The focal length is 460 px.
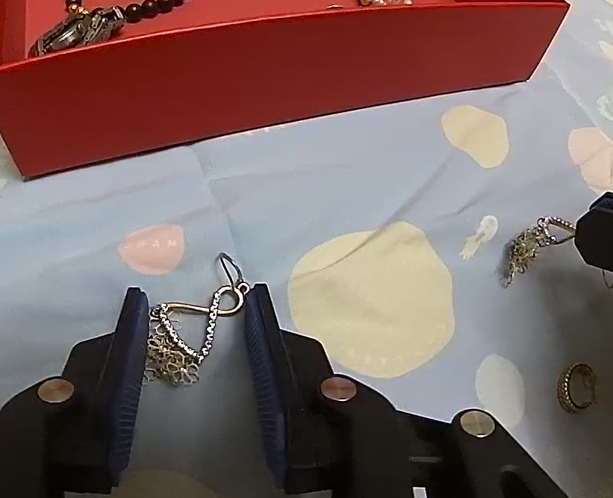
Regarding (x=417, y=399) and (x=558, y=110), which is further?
(x=558, y=110)

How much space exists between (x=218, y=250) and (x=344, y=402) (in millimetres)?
70

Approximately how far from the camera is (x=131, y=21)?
0.585ft

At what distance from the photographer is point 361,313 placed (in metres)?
0.136

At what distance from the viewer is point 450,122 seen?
0.603ft

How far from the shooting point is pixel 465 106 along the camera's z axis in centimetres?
19.1

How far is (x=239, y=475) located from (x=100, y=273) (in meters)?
0.070

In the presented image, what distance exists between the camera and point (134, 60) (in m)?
0.111

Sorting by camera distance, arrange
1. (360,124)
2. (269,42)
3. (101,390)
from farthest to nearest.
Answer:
(360,124) → (269,42) → (101,390)

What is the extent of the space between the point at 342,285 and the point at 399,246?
0.98 inches

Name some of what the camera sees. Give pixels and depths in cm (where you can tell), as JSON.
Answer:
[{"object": "red box", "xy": [273, 76], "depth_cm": 14.1}, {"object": "gold ring", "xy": [577, 386]}, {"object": "silver earring", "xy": [191, 330], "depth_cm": 12.4}]

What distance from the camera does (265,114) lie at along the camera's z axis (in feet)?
0.511

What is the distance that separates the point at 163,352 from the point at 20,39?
0.142 m

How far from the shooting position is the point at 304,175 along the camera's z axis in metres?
0.156

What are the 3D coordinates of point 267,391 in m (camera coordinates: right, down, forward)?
(-0.007, 0.030, 0.094)

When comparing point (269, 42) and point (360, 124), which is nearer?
point (269, 42)

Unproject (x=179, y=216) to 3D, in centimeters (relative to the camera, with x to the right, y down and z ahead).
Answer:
(-3.9, -1.0, 14.0)

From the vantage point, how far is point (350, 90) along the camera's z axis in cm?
16.3
